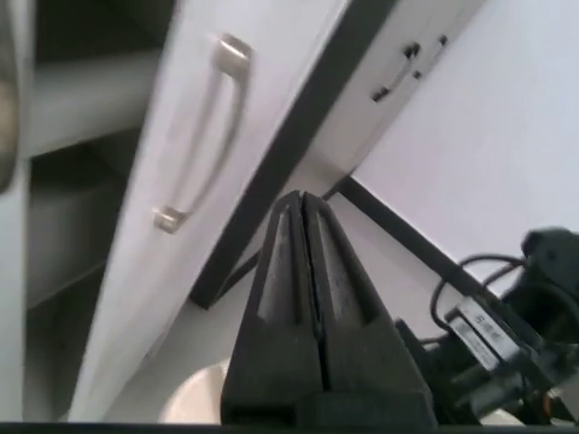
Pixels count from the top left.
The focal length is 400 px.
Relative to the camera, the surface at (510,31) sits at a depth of 95.1 centimetres.
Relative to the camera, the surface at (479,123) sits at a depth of 107.0 centimetres.
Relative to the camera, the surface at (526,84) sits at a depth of 98.4 centimetres.
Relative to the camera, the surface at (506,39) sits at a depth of 96.1 centimetres.
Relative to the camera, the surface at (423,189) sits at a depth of 121.4 centimetres.
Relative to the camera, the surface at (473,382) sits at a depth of 25.0 centimetres.
